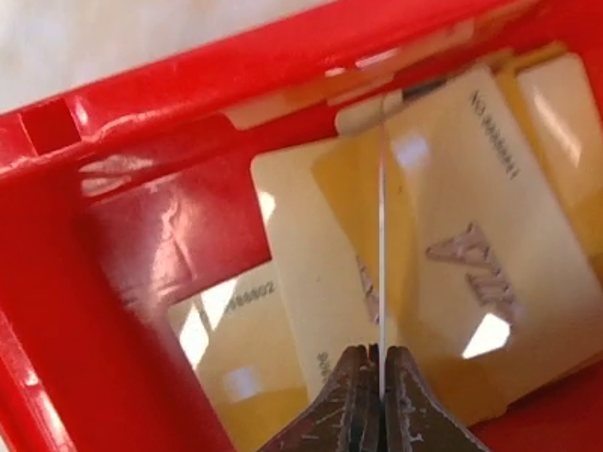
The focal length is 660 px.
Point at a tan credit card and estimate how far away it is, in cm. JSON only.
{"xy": [230, 325], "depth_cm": 17.2}
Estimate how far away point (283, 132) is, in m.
0.165
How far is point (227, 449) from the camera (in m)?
0.180
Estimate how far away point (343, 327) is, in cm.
16.9
